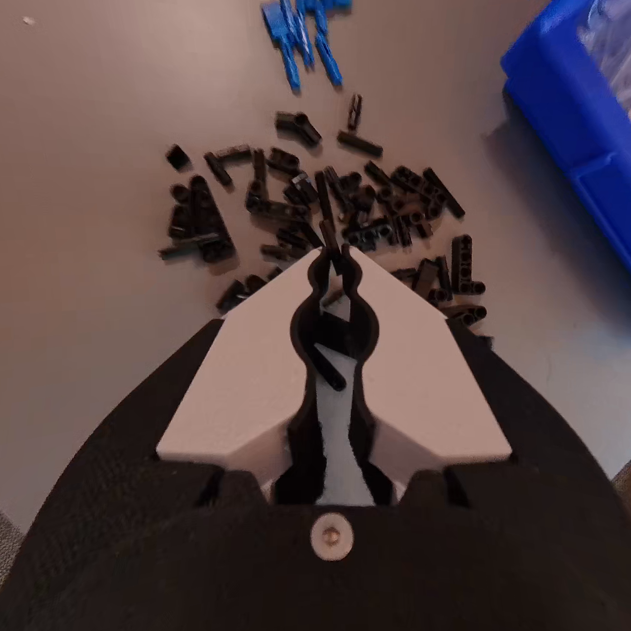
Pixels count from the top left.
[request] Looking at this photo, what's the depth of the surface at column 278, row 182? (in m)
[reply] 0.176
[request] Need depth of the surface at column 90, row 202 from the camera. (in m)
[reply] 0.168
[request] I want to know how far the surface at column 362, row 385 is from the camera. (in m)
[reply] 0.077
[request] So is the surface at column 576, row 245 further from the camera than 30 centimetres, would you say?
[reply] no
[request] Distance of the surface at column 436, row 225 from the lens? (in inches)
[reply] 7.4
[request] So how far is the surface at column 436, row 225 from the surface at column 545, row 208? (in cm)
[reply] 6.6
